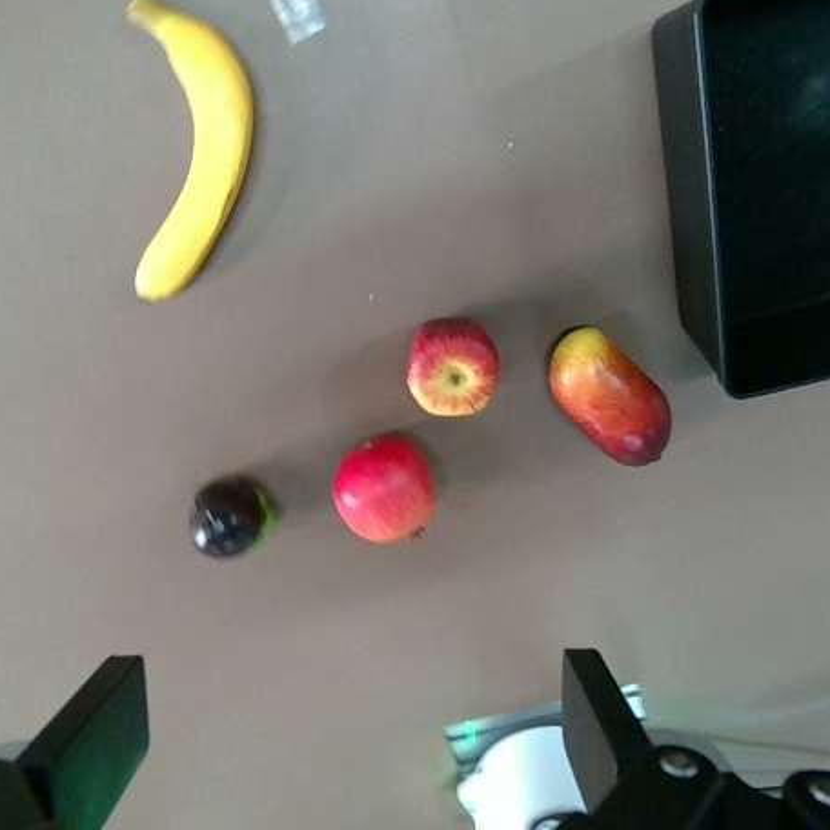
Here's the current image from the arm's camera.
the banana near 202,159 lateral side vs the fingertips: Left.
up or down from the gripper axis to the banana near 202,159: Up.
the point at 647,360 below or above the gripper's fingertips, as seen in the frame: Above.
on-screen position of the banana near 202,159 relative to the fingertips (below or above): Above.
